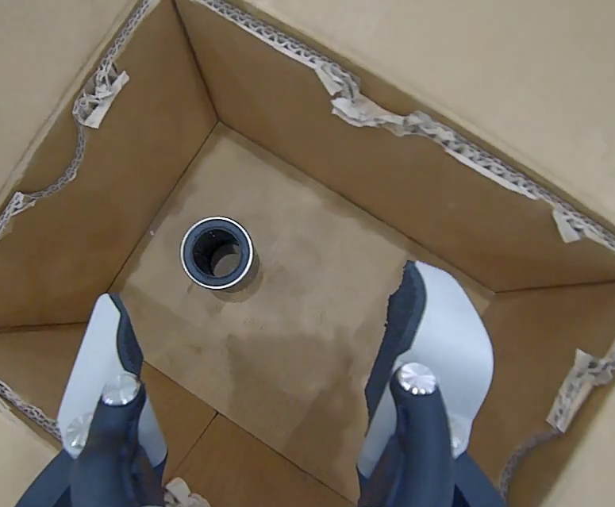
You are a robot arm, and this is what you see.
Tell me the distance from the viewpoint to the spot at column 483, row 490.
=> 8.0 centimeters
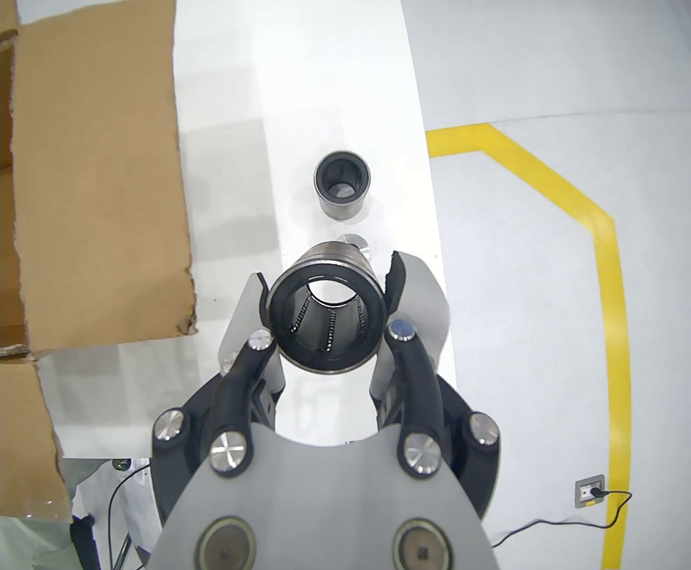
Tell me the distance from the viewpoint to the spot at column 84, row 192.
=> 14.8 centimeters
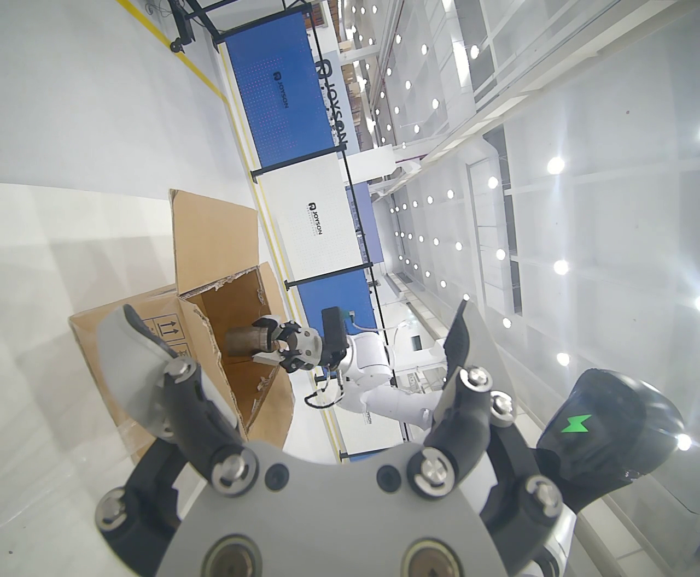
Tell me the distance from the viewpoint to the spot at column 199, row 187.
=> 189.0 centimeters
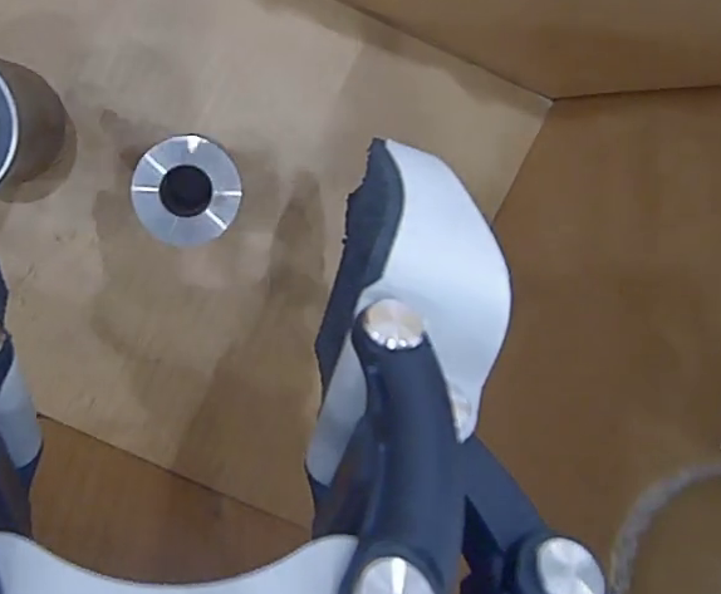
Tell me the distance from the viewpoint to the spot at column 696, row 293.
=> 17.0 centimeters
